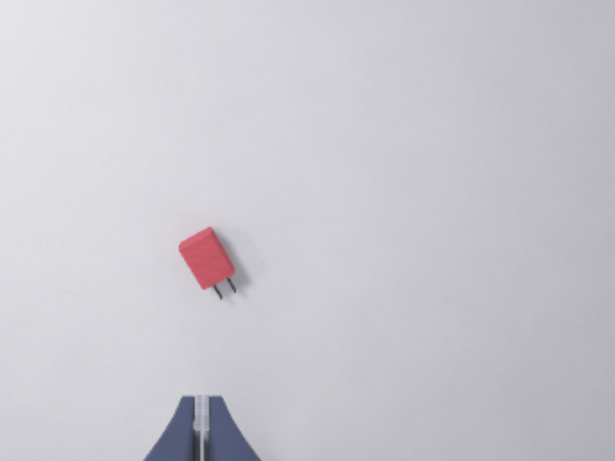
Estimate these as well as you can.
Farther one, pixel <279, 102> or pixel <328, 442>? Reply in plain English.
My answer is pixel <328, 442>.
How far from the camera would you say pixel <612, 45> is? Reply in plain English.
It's about 17.5 inches away.
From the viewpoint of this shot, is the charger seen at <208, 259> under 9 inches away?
no
